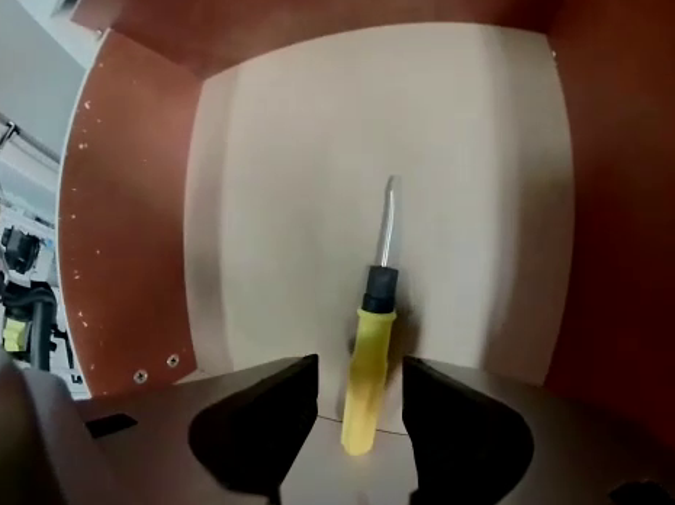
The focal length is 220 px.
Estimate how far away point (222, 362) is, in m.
0.150
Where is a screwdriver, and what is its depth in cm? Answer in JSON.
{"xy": [376, 314], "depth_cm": 10.8}
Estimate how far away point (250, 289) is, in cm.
13.8
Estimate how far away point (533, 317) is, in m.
0.099
